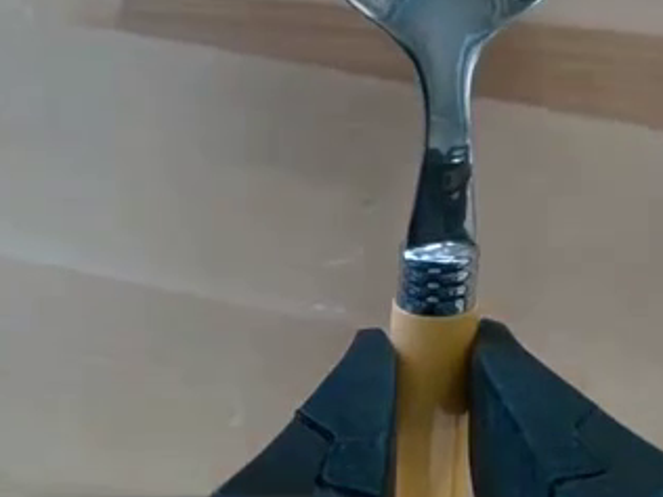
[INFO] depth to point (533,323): 12 cm
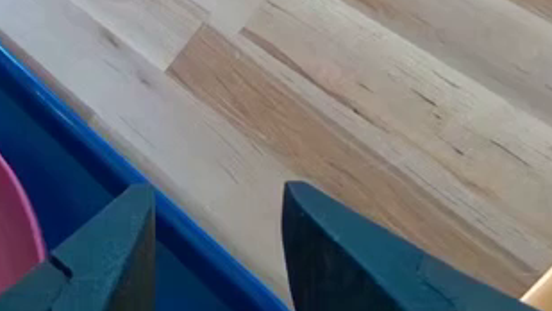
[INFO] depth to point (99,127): 33 cm
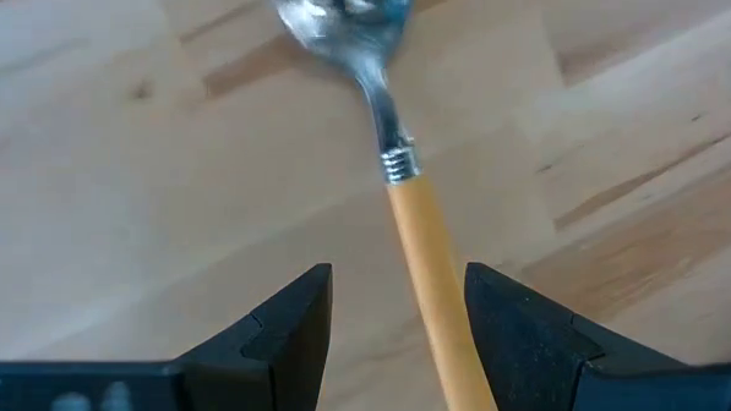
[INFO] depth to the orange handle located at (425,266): 13 cm
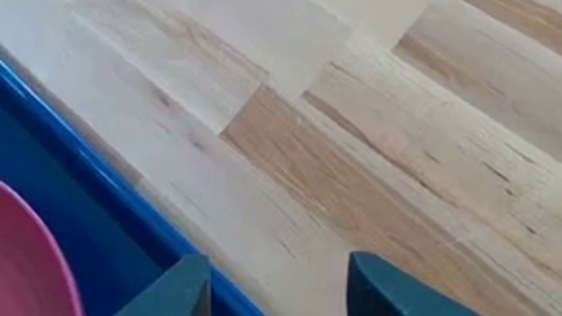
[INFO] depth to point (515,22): 32 cm
